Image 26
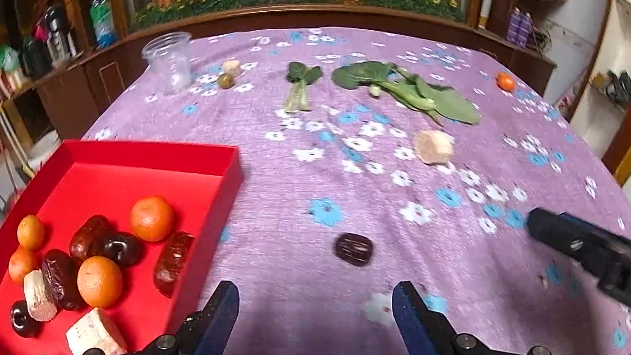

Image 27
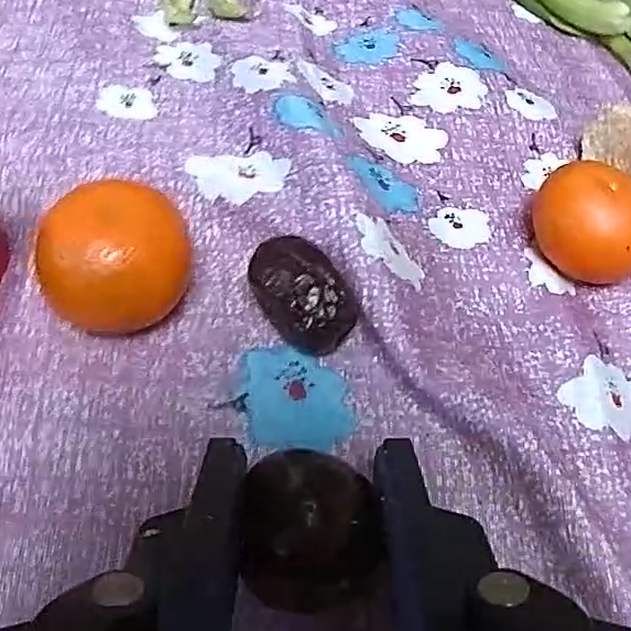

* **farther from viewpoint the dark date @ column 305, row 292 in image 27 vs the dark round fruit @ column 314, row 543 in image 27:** the dark date
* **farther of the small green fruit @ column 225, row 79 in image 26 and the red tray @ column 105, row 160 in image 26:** the small green fruit
